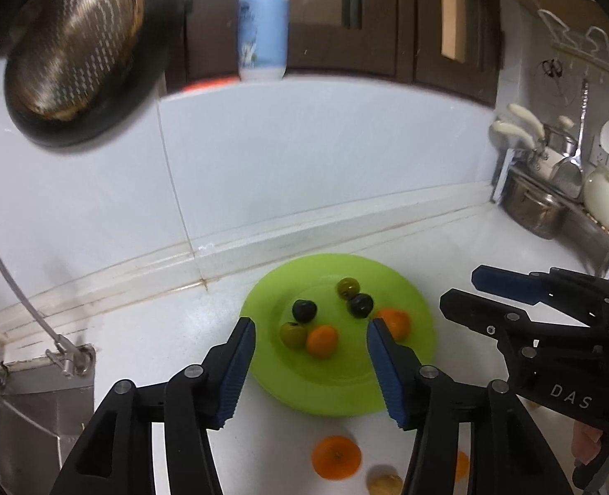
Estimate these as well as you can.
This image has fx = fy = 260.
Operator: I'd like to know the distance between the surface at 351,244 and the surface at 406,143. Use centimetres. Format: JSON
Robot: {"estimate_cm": 19}
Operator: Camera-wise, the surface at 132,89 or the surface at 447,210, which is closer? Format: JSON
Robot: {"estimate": "surface at 132,89"}
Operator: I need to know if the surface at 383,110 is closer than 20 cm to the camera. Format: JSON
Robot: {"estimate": false}
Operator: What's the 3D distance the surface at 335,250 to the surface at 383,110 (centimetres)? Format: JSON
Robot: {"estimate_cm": 23}
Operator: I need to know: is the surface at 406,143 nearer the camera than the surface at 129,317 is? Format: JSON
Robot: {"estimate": false}
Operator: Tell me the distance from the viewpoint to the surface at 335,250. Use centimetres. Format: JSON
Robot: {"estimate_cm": 39}
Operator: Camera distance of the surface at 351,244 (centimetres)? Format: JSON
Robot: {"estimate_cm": 40}
